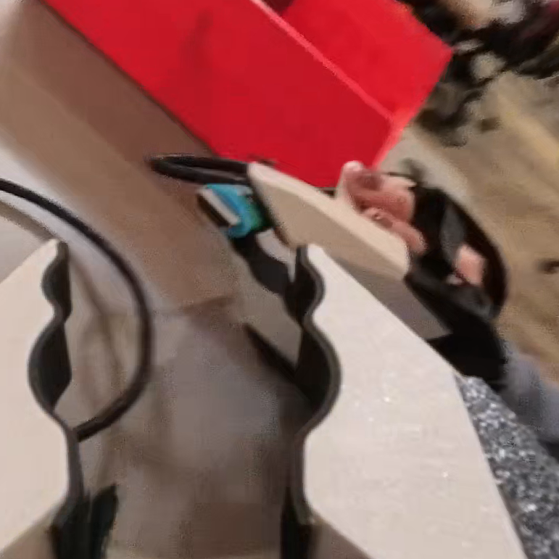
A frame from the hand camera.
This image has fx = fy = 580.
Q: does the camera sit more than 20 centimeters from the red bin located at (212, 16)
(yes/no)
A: yes
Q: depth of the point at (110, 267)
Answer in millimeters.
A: 304 millimeters
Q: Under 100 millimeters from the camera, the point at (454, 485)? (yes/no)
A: yes
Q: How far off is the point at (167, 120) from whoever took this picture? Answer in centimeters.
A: 42.1 centimeters
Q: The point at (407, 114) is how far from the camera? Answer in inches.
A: 19.5 inches
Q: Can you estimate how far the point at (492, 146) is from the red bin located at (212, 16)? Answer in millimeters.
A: 3325 millimeters
